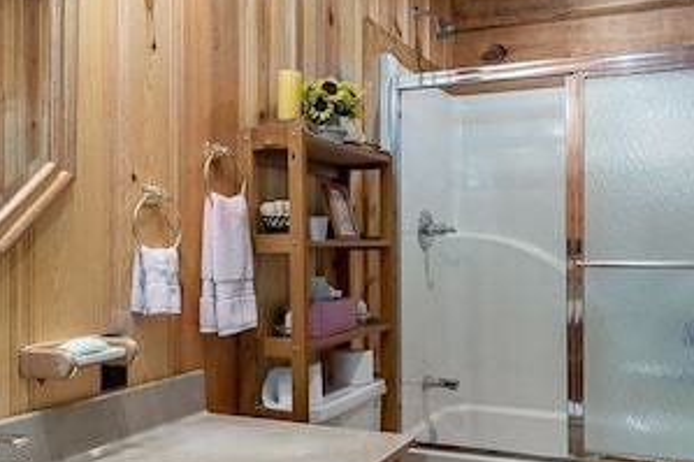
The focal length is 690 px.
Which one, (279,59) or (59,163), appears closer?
(59,163)

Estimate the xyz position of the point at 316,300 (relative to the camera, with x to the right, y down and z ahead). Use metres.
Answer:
(-0.08, 0.19, 1.89)

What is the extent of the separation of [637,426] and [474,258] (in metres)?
0.88

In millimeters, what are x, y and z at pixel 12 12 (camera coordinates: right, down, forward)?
(-571, -376, 1253)

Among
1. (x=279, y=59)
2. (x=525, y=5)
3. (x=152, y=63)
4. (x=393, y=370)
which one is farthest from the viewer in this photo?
(x=525, y=5)

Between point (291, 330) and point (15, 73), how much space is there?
83 cm

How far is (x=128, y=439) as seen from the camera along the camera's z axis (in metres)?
1.40

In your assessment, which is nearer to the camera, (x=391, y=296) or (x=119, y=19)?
(x=119, y=19)

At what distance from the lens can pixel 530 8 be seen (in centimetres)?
325

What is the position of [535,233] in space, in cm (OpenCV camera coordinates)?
(75, 1, 269)

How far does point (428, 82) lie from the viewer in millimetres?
2581

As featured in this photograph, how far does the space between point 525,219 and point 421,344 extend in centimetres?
65

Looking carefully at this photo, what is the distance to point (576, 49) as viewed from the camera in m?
3.17

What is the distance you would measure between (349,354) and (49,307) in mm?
926

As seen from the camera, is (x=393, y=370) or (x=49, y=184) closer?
(x=49, y=184)

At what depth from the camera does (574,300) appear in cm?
252

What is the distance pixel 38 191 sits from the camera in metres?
1.26

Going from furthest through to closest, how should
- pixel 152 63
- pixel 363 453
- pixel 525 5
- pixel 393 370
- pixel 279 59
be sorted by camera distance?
pixel 525 5 > pixel 393 370 > pixel 279 59 > pixel 152 63 > pixel 363 453

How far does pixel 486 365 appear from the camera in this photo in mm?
2841

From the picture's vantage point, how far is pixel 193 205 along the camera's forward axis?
1.63 meters

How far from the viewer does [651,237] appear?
2.40 meters

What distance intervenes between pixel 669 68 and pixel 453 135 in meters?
0.87

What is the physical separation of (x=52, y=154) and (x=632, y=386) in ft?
6.74
